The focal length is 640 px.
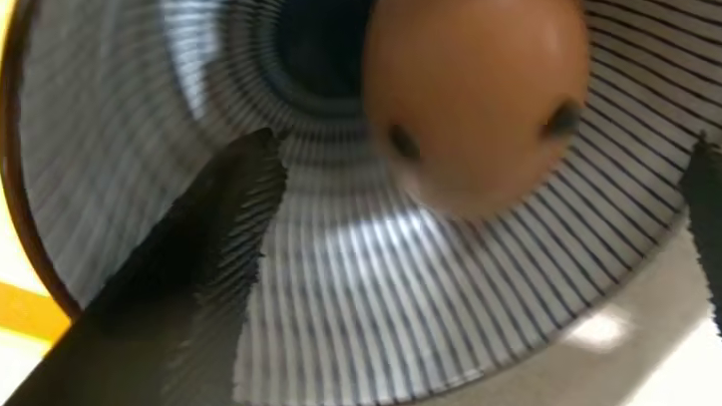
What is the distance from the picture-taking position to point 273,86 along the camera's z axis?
146 millimetres

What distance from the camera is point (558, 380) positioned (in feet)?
0.753

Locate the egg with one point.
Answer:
(476, 63)

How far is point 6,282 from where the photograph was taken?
19.8cm

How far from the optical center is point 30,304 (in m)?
0.199

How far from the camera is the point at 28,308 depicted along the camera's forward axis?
0.654 ft

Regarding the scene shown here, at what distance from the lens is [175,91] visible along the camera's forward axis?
13.0 cm
